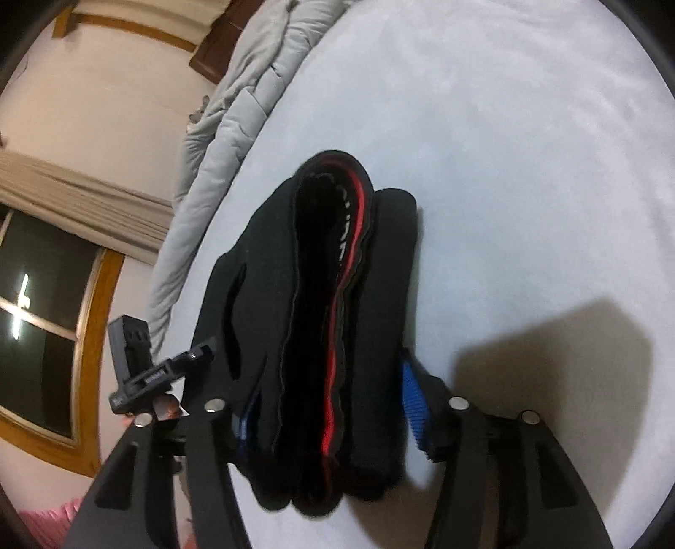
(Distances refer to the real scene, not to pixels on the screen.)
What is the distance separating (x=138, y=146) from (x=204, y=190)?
1.24 meters

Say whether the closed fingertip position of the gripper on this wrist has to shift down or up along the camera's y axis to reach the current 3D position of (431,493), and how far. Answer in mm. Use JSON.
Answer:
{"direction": "down", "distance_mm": 59}

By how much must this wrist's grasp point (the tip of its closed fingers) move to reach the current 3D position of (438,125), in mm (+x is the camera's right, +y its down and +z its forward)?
(73, -153, 22)

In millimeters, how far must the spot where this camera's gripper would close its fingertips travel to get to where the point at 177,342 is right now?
644

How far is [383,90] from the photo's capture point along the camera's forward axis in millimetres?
227

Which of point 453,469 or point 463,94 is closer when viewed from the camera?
point 453,469

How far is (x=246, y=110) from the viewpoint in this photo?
0.64 meters

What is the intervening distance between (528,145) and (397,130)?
120 millimetres

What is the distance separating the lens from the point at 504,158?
0.11m

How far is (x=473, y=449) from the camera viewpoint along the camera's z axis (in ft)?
0.17

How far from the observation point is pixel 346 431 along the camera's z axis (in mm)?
95

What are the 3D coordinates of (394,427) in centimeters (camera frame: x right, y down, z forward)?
(2.8, 6.6, 10.6)

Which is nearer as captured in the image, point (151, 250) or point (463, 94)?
point (463, 94)

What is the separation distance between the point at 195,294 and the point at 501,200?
64.9 cm

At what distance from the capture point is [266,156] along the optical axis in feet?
1.61

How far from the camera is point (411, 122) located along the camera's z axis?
0.576ft

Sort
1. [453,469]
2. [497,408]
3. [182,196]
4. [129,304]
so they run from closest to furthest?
[453,469], [497,408], [182,196], [129,304]

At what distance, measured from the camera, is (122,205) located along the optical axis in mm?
1027

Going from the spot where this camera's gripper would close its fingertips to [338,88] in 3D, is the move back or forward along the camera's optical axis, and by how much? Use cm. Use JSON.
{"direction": "forward", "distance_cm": 20.4}

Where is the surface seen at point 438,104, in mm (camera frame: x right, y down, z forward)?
(81, -144, 155)

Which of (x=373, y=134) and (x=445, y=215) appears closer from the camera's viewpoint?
(x=445, y=215)

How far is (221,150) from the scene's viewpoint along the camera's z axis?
2.121 ft

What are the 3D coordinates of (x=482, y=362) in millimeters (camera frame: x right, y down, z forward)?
(62, 32, 94)

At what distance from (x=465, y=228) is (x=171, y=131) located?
2.07 meters

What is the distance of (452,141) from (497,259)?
0.296 feet

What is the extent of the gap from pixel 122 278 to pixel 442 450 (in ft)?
5.23

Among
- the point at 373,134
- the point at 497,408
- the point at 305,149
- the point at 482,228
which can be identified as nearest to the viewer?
the point at 497,408
